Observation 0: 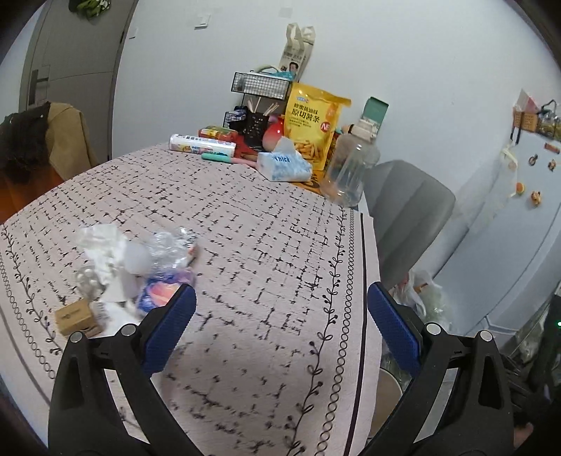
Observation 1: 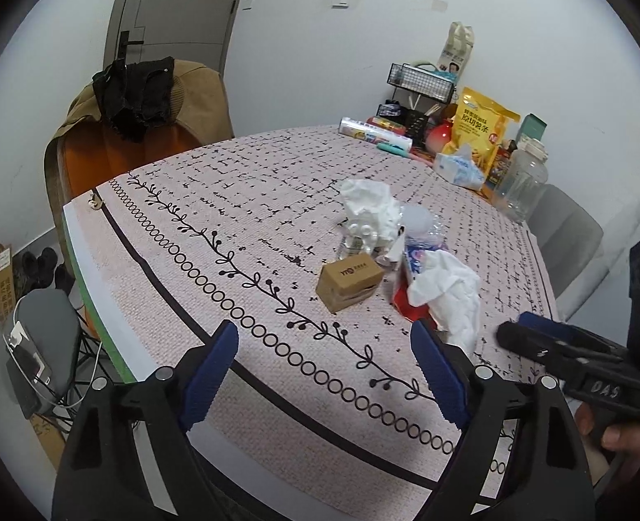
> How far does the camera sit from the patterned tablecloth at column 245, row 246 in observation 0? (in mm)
326 millimetres
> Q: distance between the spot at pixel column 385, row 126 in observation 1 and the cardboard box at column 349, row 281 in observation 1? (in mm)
612 millimetres
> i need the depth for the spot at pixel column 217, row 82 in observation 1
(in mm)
531 millimetres
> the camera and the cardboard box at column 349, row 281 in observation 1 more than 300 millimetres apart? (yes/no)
no
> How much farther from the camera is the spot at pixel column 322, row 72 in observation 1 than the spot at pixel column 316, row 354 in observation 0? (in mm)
833 millimetres
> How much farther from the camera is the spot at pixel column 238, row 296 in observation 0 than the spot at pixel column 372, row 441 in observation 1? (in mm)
120 millimetres
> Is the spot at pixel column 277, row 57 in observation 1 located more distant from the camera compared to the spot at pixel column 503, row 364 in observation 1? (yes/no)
yes
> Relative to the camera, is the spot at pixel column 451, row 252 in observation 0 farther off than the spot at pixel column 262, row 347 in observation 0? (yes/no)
yes
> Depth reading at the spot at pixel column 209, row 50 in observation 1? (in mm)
1131 millimetres
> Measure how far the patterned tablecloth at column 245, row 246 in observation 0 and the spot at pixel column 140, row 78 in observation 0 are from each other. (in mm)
1569 millimetres
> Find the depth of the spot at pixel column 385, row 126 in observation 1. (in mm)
626 millimetres
